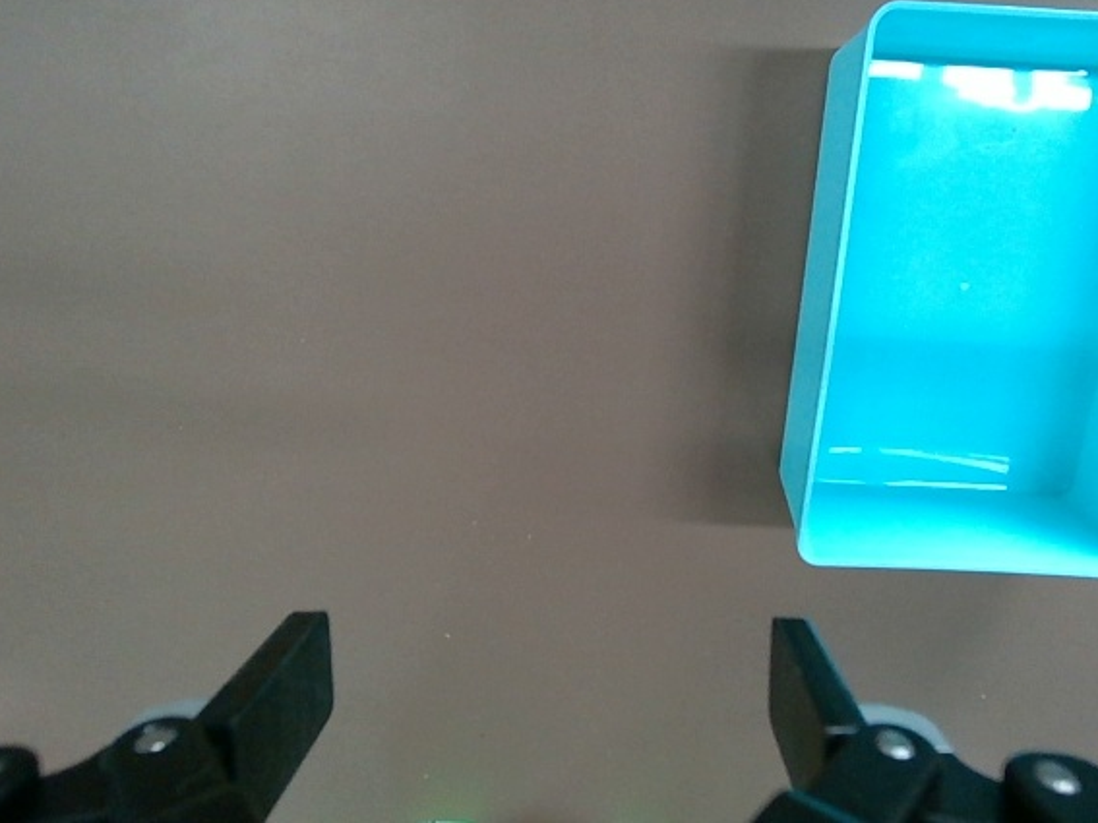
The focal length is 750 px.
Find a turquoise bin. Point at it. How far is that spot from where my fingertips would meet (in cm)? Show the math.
Where the fingertips would meet: at (557, 634), depth ≈ 16.4 cm
Turquoise bin: at (1004, 405), depth ≈ 52.9 cm
Ahead = object depth - fingertip depth = 52.9 - 16.4 = 36.5 cm
Right of the fingertips ≈ 29.3 cm
Down from the fingertips ≈ -2.8 cm
Distance = √(ahead² + right² + down²) = √(36.5² + 29.3² + (-2.8)²) = 46.9 cm
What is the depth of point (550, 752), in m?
0.618
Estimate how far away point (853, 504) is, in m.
0.524
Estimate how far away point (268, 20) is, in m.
0.469
